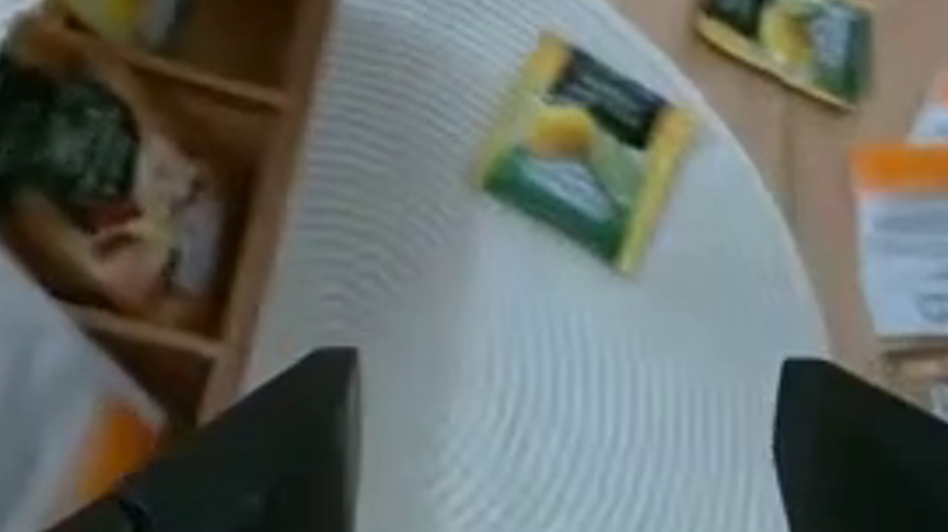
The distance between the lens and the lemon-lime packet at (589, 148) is 41.1 cm.
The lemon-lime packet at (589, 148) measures 6.8 cm across.
